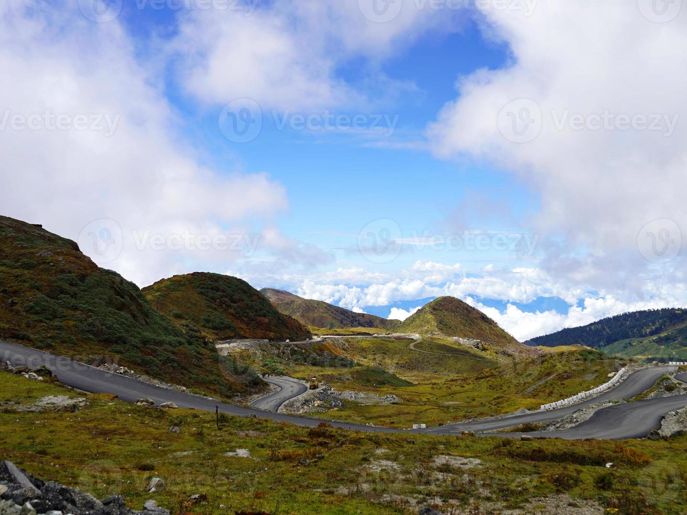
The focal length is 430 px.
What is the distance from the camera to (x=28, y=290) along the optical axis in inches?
2853

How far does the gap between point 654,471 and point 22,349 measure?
65.2 meters

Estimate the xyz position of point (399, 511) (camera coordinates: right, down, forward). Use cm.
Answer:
(269, 1151, 1955)

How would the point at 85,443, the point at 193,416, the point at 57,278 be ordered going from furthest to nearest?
1. the point at 57,278
2. the point at 193,416
3. the point at 85,443

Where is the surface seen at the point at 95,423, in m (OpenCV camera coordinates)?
(-18.04, 12.38, 35.00)

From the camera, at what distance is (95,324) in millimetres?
69802

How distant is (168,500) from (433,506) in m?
11.7

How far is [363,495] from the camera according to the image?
21.9 metres

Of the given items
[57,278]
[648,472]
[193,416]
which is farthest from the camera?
[57,278]

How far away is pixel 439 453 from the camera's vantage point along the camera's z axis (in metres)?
31.3

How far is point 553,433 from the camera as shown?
44478 mm

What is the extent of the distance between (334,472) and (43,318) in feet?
191

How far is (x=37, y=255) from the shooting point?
84.4 meters

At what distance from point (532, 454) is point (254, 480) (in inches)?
759

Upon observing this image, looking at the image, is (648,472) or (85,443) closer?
(648,472)

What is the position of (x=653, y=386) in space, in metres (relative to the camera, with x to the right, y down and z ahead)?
(53.50, 22.18, 68.43)

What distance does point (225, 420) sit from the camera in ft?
133

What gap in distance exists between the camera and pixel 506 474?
2514cm

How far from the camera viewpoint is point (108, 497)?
715 inches

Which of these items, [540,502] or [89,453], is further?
[89,453]

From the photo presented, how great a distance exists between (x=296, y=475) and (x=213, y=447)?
350 inches

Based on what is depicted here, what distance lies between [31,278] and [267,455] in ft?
209

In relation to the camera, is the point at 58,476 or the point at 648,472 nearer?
the point at 58,476
